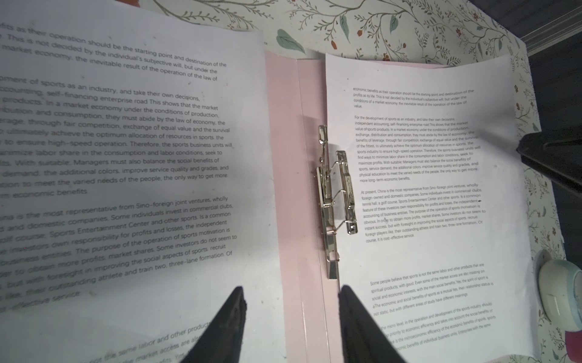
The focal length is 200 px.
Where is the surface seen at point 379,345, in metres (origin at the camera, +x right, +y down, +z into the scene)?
(0.027, 0.047, 0.062)

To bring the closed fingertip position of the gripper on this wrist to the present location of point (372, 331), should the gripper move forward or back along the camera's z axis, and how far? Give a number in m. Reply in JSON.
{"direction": "back", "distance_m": 0.027}

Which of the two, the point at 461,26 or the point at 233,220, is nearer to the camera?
the point at 233,220

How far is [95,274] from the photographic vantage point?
4.73 inches

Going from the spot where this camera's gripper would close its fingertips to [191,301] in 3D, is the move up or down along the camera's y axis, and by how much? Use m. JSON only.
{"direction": "down", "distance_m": 0.025}

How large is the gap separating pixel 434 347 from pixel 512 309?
0.365 feet

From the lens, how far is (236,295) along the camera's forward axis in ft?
0.283

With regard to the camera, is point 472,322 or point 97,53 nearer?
point 97,53

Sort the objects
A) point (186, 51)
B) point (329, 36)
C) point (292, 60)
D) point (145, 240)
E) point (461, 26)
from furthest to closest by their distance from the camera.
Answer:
point (461, 26), point (329, 36), point (292, 60), point (186, 51), point (145, 240)

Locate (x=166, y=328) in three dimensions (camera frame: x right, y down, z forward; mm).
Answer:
(-80, 88, 131)

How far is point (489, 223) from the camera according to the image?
23.5 cm

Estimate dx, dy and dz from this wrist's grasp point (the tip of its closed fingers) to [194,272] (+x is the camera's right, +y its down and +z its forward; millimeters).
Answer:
(-66, 8, 47)

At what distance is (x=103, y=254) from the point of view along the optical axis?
123mm

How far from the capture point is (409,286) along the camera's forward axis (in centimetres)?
20.9

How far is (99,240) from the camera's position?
0.403ft

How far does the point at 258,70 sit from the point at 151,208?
0.132m

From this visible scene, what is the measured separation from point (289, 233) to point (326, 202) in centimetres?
4.3

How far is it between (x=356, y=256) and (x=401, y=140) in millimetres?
127

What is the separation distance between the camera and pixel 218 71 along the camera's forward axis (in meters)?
0.164

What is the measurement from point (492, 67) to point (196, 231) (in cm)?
36.7

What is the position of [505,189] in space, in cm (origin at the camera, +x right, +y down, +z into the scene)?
(25.7, 0.9, 24.4)

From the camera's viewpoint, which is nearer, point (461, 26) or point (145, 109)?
point (145, 109)

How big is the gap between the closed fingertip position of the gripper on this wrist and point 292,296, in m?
0.083

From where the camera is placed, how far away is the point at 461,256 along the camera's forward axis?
22.4 cm

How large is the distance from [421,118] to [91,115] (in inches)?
11.56

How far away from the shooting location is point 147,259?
5.17 inches

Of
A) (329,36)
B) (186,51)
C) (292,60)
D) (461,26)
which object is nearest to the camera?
(186,51)
